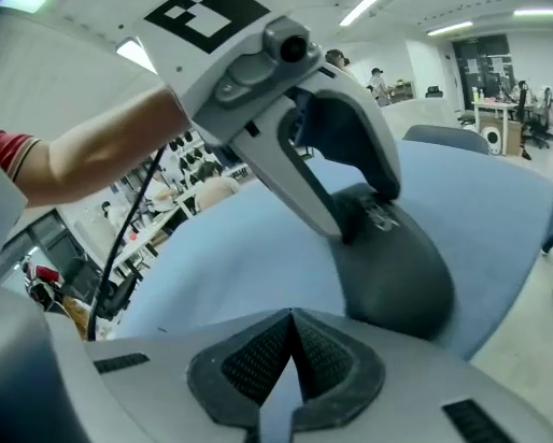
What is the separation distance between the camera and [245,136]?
11.2 cm

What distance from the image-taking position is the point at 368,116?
10.7 centimetres

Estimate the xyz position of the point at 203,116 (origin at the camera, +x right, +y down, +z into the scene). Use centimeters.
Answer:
(-5.7, -8.1, 11.0)

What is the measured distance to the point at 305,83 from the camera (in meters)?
0.109

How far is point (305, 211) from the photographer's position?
11.2 centimetres

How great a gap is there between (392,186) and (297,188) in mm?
83

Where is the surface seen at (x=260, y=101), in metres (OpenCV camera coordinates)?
(-0.013, -0.091, 0.109)

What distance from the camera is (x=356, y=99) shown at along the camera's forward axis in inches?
4.20

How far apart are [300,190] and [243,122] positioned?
67 mm

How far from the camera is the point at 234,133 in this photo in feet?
0.365

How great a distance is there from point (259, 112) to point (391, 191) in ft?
0.409

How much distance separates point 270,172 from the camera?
4.39 inches

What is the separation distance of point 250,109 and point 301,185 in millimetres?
71

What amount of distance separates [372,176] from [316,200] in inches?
2.40

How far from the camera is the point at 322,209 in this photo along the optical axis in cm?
11.2

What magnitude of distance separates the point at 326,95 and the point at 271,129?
0.179 ft

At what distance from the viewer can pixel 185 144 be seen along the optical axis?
3048 mm

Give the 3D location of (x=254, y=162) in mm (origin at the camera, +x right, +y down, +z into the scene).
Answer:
(-16, -41, 112)
